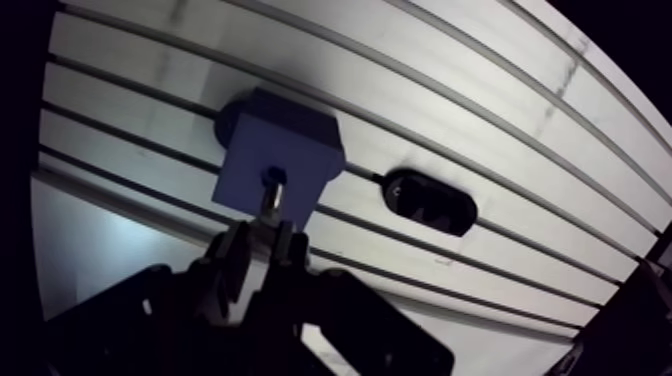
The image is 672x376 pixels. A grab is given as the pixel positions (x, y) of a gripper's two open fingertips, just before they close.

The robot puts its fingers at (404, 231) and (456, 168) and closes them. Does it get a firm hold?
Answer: Yes

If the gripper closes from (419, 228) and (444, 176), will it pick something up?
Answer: Yes

